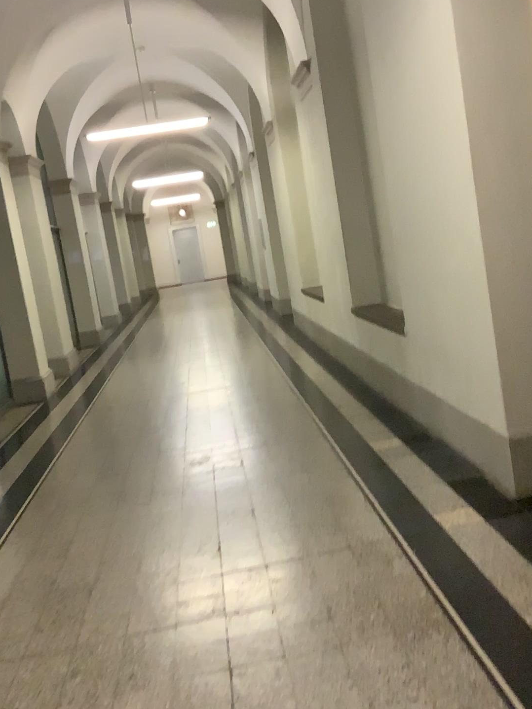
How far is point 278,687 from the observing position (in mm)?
2649

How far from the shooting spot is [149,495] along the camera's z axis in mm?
4884

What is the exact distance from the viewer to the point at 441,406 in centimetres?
480

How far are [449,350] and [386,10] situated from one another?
2.03 metres

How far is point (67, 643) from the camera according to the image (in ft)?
10.5

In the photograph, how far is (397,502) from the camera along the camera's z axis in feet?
13.5

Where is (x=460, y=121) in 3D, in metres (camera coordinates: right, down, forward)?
(0.93, -1.11, 3.70)

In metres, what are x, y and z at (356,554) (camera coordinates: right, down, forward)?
(0.41, 0.90, 3.59)

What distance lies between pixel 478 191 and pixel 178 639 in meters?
2.41

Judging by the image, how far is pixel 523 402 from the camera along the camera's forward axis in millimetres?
3877

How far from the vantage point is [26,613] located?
3.55 meters

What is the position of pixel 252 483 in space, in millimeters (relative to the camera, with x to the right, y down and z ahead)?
(-78, 777, 4794)

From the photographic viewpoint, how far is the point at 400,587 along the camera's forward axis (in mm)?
3198

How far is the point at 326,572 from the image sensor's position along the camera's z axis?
345 cm
